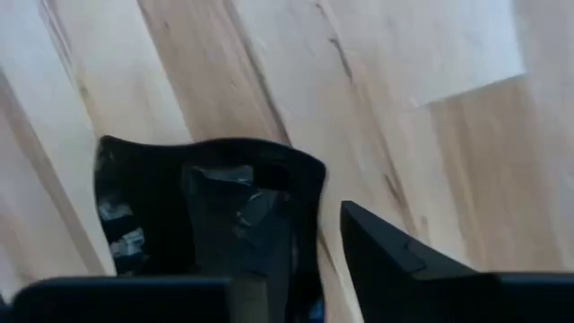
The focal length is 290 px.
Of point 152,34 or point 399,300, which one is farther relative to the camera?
point 152,34

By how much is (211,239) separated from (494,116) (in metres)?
0.127

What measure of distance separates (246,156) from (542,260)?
0.420ft

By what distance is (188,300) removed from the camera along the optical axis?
0.035 m

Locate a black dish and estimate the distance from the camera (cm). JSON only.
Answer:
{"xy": [211, 220], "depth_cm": 13.2}

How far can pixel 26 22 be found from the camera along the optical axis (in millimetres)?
143

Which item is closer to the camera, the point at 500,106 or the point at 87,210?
the point at 500,106

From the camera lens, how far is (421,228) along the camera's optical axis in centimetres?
12.4

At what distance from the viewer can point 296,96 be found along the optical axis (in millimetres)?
122

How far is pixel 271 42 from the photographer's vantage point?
0.392 ft

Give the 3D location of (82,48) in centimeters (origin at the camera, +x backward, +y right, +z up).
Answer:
(-14.0, -10.2, 5.5)

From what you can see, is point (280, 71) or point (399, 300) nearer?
point (399, 300)

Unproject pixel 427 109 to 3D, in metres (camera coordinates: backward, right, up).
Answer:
(-0.112, 0.052, 0.021)

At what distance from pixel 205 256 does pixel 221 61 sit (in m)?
0.088

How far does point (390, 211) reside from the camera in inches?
4.92

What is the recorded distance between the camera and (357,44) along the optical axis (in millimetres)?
112

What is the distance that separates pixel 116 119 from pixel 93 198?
0.164 ft

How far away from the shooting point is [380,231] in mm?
78
